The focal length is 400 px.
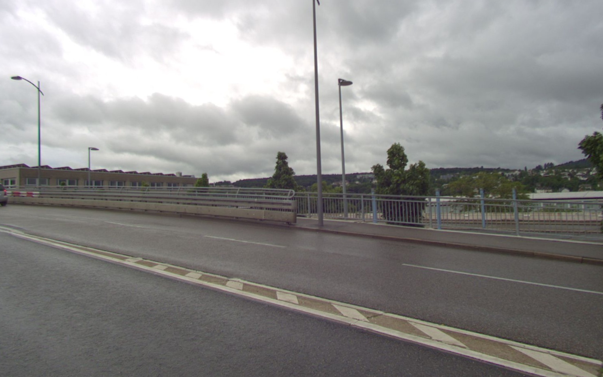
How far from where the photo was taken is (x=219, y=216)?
16.4 m

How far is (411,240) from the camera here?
11.1 metres

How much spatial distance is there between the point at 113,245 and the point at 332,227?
670cm

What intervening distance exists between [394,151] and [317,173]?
11.0 ft

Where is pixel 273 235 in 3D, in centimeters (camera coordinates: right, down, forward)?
(-84, 136, 1201)

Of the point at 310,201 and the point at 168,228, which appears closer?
the point at 168,228

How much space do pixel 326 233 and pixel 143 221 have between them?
804 cm

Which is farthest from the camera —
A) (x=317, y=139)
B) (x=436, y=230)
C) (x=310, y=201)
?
(x=310, y=201)

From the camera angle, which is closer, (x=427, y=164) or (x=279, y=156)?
(x=427, y=164)

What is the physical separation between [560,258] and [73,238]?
40.3 feet

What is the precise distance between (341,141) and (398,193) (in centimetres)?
374

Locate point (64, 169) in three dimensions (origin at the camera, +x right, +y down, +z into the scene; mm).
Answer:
(-40480, -3111, 67481)

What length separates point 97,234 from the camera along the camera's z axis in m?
11.8

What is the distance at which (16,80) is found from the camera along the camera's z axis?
89.0 ft

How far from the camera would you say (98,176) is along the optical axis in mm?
71389

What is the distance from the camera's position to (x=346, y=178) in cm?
1727

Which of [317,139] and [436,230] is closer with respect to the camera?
[436,230]

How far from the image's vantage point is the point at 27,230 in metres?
12.5

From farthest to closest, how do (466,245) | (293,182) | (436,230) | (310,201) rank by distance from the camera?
(293,182) → (310,201) → (436,230) → (466,245)

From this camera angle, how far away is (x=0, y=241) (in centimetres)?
1007

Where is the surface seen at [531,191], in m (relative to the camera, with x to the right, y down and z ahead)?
(34.84, 0.43, 62.58)

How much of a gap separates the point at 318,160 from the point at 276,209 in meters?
2.43

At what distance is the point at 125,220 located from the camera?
16.6 m
